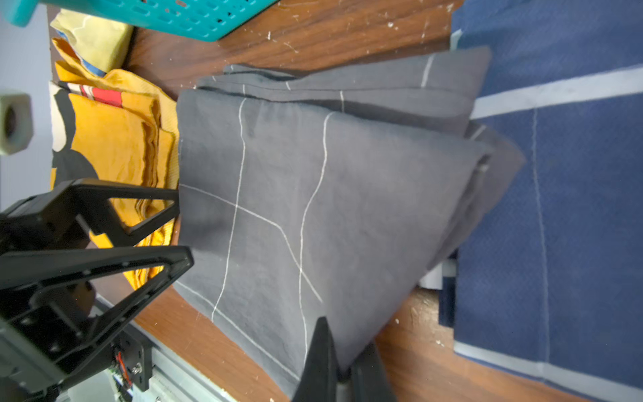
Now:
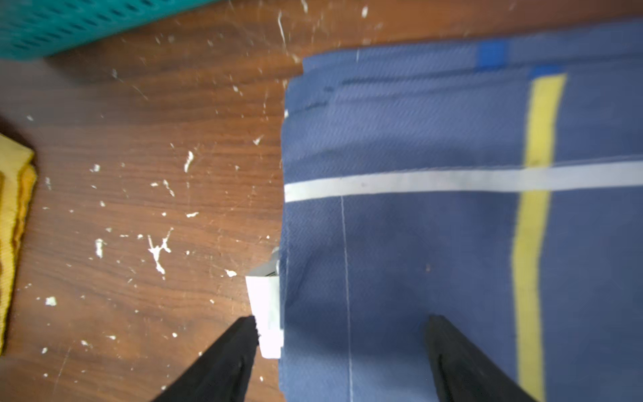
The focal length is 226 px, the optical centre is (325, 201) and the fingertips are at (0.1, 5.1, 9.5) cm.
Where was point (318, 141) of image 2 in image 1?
[514, 45]
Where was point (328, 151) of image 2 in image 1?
[524, 57]
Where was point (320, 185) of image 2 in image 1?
[509, 97]
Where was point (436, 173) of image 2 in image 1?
out of view
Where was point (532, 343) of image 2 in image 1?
out of view
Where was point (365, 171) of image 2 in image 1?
[575, 74]
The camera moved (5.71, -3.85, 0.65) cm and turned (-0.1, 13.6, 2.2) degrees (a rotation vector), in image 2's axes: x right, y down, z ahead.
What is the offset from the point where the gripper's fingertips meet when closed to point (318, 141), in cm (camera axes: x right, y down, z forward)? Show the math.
Match in image 1: (514, 45)
Lens distortion: small
Corrected for the turn = (514, 45) rotated by (0.1, -13.6, -2.2) degrees = (432, 61)
Shift in x = 432 - 318 = 114 px
Pixels from centre = 432 - 325 = 107 px
Depth = (focal length * move right - pixels from centre * move ahead) / shift = (226 * 5.71 - 107 * 0.65) / 114 = (1290.46 - 69.55) / 114 = 1220.91 / 114 = 10.7 cm
Right of the camera = (x - centre x) * depth / focal length = (318 - 325) * 10.7 / 226 = -0.3 cm
Down from the camera = (y - centre y) * depth / focal length = (141 - 201) * 10.7 / 226 = -2.8 cm
From the fingertips = (right, down, depth) - fingertips = (-0.3, -2.8, 10.7) - (0.1, 5.1, 9.5) = (-0.4, -7.9, 1.2) cm
Would the fingertips close on that exact spot? no
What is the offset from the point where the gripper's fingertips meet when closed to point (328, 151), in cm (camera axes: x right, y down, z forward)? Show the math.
Match in image 1: (524, 57)
Lens distortion: small
Corrected for the turn = (524, 57) rotated by (0.1, -13.6, -2.2) degrees = (440, 73)
Shift in x = 440 - 328 = 112 px
Pixels from centre = 440 - 325 = 115 px
Depth = (focal length * move right - pixels from centre * move ahead) / shift = (226 * 5.71 - 115 * 0.65) / 112 = (1290.46 - 74.75) / 112 = 1215.71 / 112 = 10.9 cm
Right of the camera: about 0.1 cm
Down from the camera: about -2.2 cm
From the fingertips = (right, down, depth) - fingertips = (0.1, -2.2, 10.9) - (0.1, 5.1, 9.5) = (0.0, -7.3, 1.4) cm
Would the fingertips close on that exact spot? no
